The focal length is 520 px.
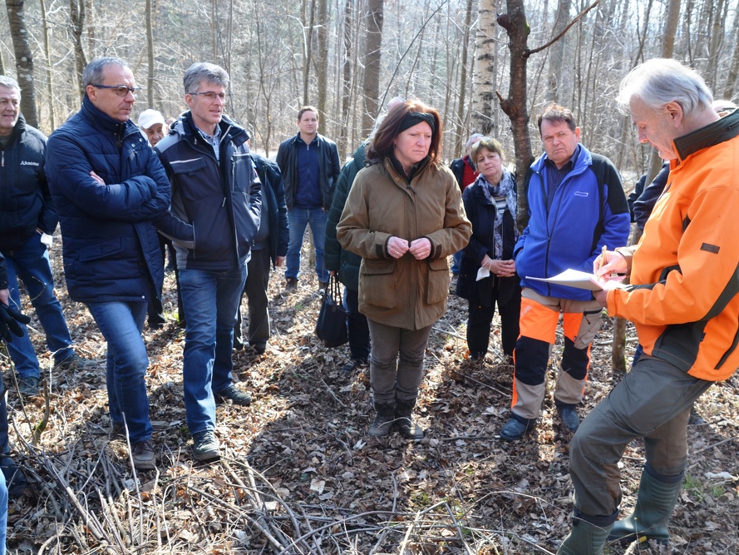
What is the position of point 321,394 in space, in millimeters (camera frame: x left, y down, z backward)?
(430, 1052, -4704)

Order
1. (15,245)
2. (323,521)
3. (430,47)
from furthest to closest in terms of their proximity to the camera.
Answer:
(430,47) > (15,245) > (323,521)

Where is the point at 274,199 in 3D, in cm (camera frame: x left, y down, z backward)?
(94, -78, -522)

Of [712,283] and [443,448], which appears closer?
[712,283]

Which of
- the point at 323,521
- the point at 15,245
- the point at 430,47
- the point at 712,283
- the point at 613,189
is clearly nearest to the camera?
the point at 712,283

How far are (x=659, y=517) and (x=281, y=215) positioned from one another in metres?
4.04

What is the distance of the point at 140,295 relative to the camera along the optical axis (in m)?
3.44

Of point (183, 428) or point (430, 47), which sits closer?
point (183, 428)

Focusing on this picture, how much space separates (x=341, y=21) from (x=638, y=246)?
49.7 ft

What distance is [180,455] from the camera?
12.0ft

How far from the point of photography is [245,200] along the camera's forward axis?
3.94 metres

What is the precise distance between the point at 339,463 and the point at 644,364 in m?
2.19

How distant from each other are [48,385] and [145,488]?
0.92 m

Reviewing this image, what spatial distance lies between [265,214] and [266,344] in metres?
1.41

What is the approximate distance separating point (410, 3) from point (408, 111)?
55.4 ft

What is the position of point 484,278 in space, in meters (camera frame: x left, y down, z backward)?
(-1.06, 0.01, -4.77)

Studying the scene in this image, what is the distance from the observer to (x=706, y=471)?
3.57 metres

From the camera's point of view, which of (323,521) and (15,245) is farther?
(15,245)

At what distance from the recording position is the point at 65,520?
2912 mm

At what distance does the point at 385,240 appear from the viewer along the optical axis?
3.44 meters

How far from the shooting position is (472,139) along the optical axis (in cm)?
596

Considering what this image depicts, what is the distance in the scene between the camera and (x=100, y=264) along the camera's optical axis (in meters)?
3.26

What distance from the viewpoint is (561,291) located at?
3687 millimetres
